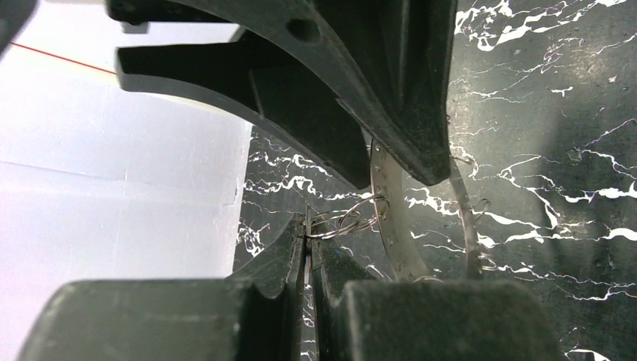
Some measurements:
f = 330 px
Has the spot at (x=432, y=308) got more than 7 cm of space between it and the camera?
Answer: Nope
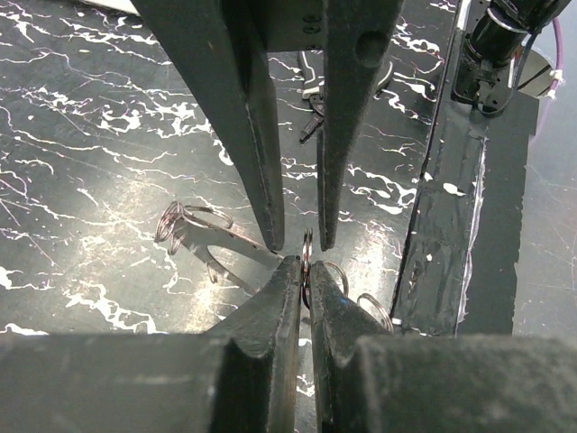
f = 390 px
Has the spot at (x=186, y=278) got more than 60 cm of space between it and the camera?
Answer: Nope
